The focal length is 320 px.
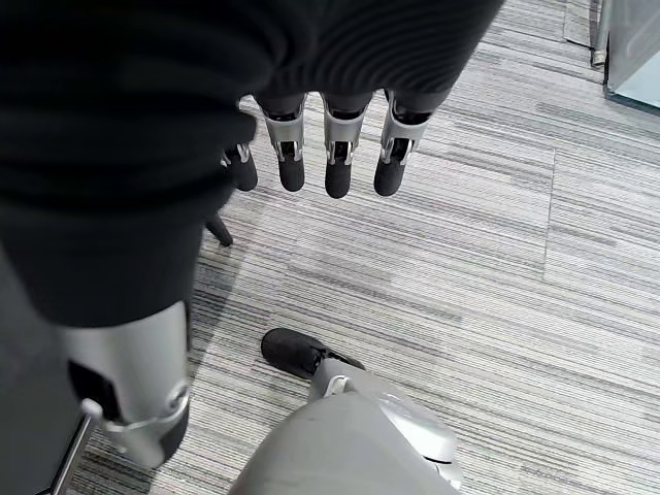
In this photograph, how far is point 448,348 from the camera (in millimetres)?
532

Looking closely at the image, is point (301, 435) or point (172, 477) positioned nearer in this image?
point (301, 435)

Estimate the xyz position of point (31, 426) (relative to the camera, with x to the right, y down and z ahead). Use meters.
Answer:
(-0.234, 0.135, 0.267)

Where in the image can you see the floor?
[485, 299]

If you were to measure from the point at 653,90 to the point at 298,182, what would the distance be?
864mm

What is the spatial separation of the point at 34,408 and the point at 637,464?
0.783 meters

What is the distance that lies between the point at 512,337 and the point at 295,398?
0.367 meters

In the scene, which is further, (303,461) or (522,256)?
(522,256)

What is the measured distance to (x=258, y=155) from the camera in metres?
0.643

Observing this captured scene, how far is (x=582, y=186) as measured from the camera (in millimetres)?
620

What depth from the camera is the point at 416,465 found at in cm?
16.6

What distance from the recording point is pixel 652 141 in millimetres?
649

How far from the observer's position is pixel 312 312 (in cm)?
54.9

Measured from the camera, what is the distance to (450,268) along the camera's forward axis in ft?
1.876

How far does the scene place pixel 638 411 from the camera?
0.507 meters

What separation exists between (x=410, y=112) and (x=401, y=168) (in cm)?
4.7

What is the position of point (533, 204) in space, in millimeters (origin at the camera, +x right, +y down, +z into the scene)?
(409, -109, 609)

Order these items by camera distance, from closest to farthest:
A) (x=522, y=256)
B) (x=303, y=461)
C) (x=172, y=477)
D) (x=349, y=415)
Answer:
1. (x=303, y=461)
2. (x=349, y=415)
3. (x=172, y=477)
4. (x=522, y=256)
